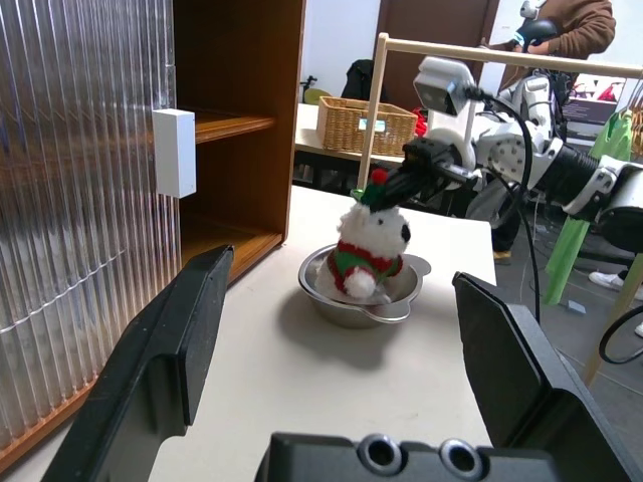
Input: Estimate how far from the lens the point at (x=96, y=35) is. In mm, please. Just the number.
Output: 200
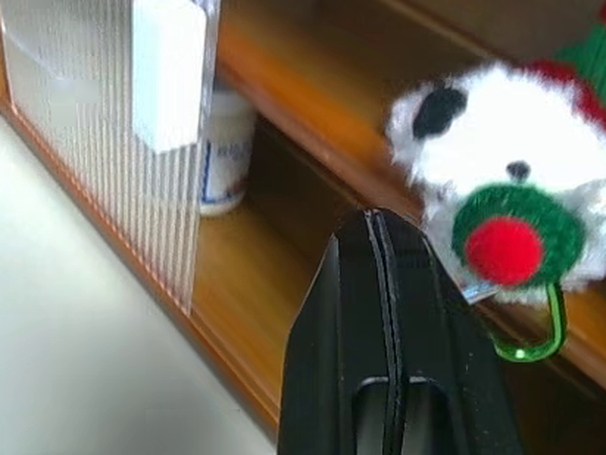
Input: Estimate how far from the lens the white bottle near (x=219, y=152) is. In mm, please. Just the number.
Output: 374
